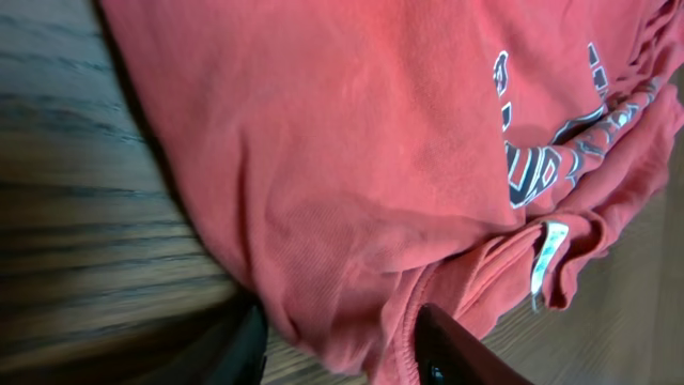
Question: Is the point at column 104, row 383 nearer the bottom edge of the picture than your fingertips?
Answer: yes

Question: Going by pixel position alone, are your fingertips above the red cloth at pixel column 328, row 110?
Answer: no

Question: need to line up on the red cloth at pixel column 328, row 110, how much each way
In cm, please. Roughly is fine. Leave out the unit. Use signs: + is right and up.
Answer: +0, +5

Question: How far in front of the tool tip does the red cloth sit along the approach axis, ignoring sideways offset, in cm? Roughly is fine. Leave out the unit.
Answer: 3

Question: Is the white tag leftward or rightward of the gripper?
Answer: right

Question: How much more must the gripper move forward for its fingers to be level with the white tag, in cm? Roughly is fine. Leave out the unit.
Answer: 7

